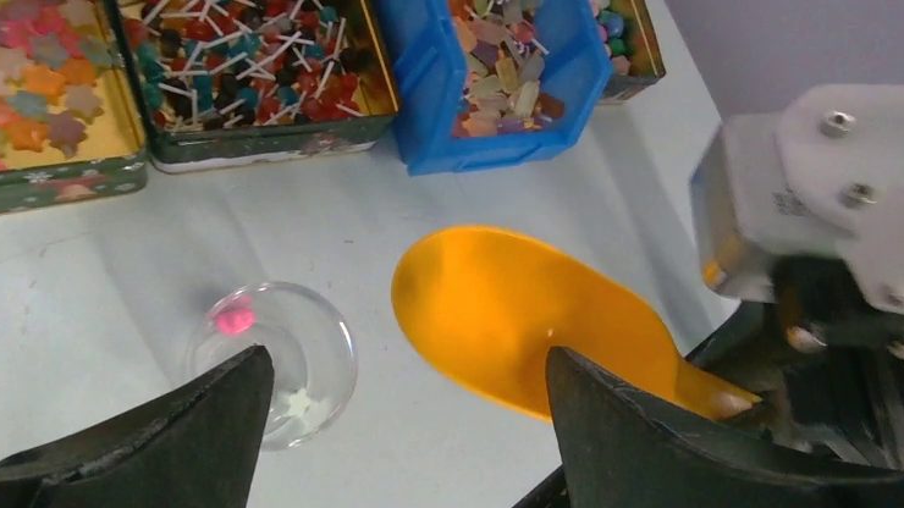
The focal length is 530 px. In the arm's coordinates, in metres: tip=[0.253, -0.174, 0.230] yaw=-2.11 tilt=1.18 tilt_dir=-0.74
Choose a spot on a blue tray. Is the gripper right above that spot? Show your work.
Blue tray: at (417, 27)
Where the gripper would land: (259, 398)
Offset right in the picture ≈ 0.074 m
Offset up in the picture ≈ 0.250 m
Picture right, in the arm's axes = (cos(yaw), sin(yaw)) = (cos(-2.11), sin(-2.11)) = (-0.513, -0.858)
Picture up, in the arm's axes = (-sin(yaw), cos(yaw)) = (0.858, -0.513)
Move = offset right · picture right + offset up · picture up = 0.074 · (-0.513, -0.858) + 0.250 · (0.858, -0.513) = (0.177, -0.192) m
Target = tip + move = (0.253, -0.174) + (0.177, -0.192) = (0.430, -0.366) m
Length of the move = √(0.177² + (-0.192)²) = 0.261 m
Lined up (within 0.02 m)? 0.261 ≥ 0.02, so no
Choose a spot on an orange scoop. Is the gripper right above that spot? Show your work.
Orange scoop: at (496, 298)
Where the gripper would land: (259, 398)
Offset right in the picture ≈ 0.041 m
Offset up in the picture ≈ 0.025 m
Picture right, in the arm's axes = (cos(yaw), sin(yaw)) = (cos(-2.11), sin(-2.11)) = (-0.513, -0.858)
Picture up, in the arm's axes = (-sin(yaw), cos(yaw)) = (0.858, -0.513)
Move = offset right · picture right + offset up · picture up = 0.041 · (-0.513, -0.858) + 0.025 · (0.858, -0.513) = (0.000, -0.048) m
Target = tip + move = (0.253, -0.174) + (0.000, -0.048) = (0.253, -0.222) m
Length of the move = √(0.000² + (-0.048)²) = 0.048 m
Lined up (within 0.02 m)? 0.048 ≥ 0.02, so no
